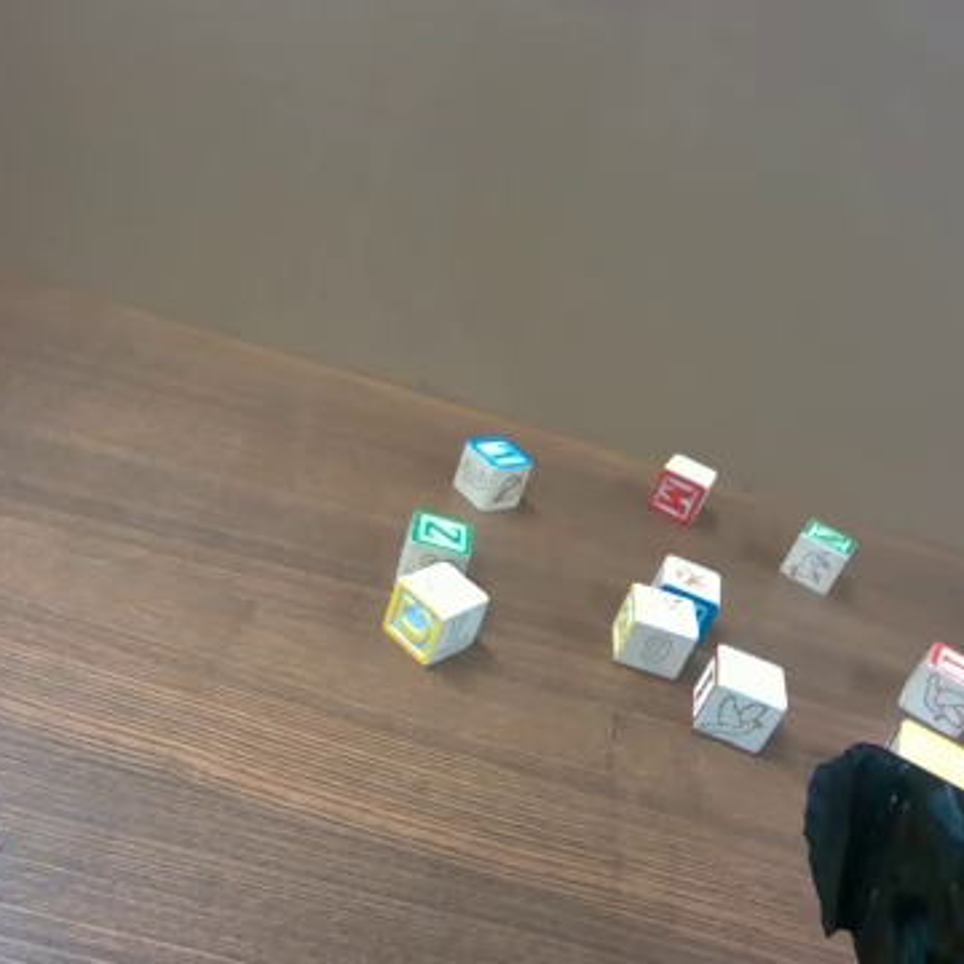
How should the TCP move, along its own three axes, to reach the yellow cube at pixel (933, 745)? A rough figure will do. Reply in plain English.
The hand-frame displacement from the fingertips to the yellow cube at pixel (933, 745) is 22 centimeters to the right, 19 centimeters down and 21 centimeters forward.
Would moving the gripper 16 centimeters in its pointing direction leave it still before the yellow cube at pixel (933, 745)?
Yes.
